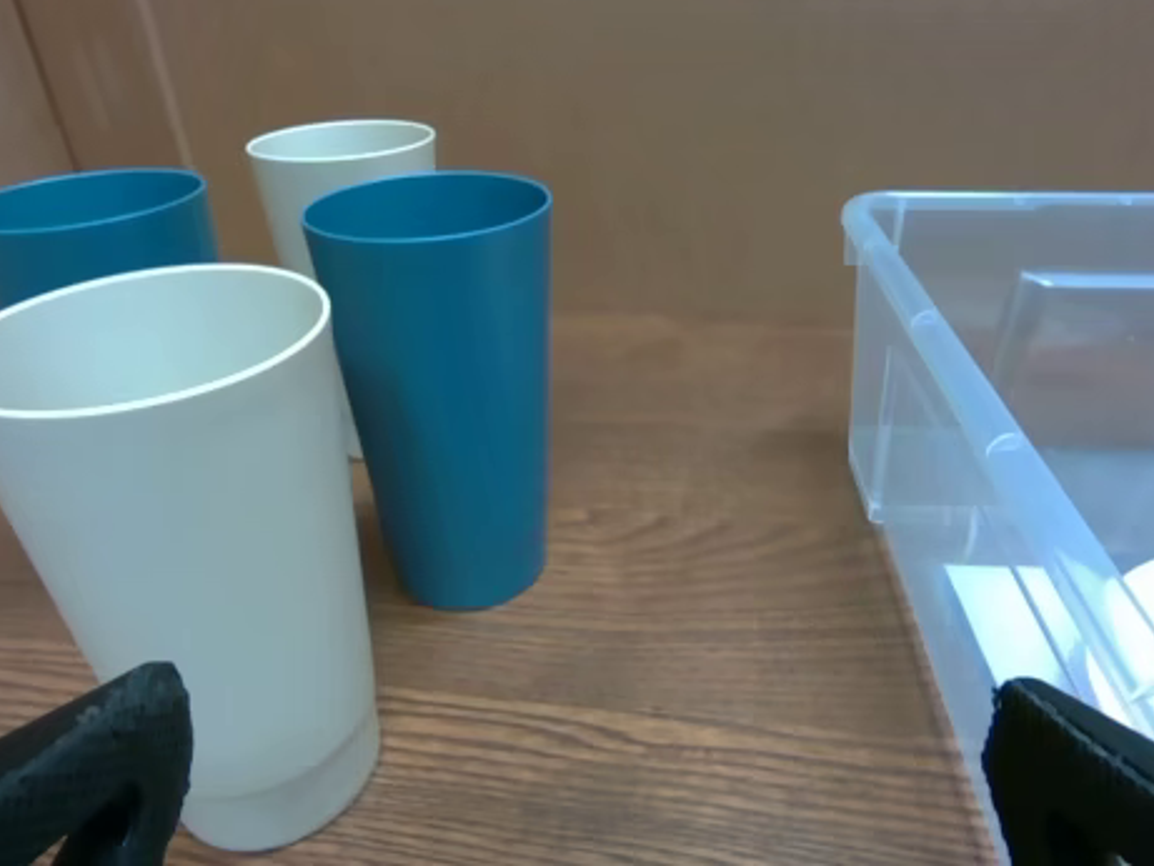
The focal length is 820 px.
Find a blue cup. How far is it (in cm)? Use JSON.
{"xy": [429, 241], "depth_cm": 25.5}
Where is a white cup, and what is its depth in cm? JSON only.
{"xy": [151, 441], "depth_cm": 17.3}
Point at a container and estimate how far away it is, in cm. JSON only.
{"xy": [1125, 399], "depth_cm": 42.0}
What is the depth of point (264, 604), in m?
0.21
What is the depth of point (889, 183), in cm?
54.9
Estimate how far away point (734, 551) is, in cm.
37.8
